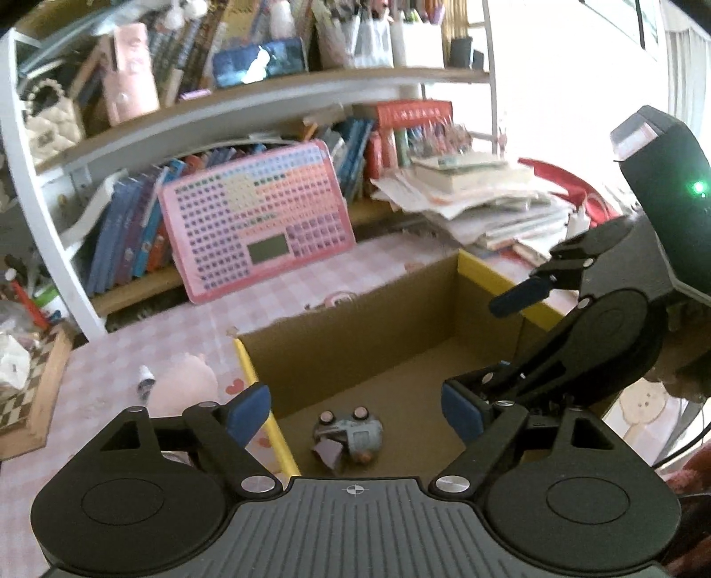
1. Camera-to-pink button tablet near (256, 218) range?
roughly 54.4 cm
2. In terms of distance from the camera, does point (259, 410) exceed the pink plush near (182, 383)? (yes/no)
no
3. Point (358, 246) is it farther from camera than point (398, 288)? (yes/no)
yes
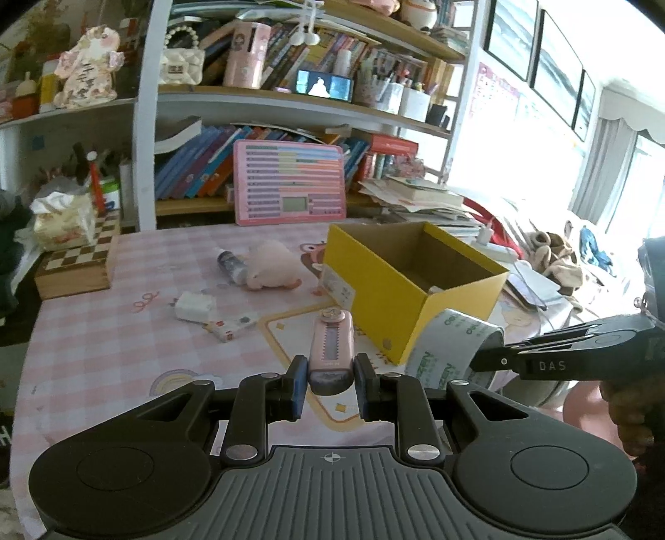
4. Camera-to-pink pen-shaped gadget near (332, 350) range?
roughly 13.0 cm
5. In terms of distance from the camera, does the pink checked tablecloth near (103, 332) exceed the pink learning tablet near (289, 183)? (yes/no)
no
6. Point (148, 287) is it farther from camera than the roll near (452, 344)? (yes/no)
yes
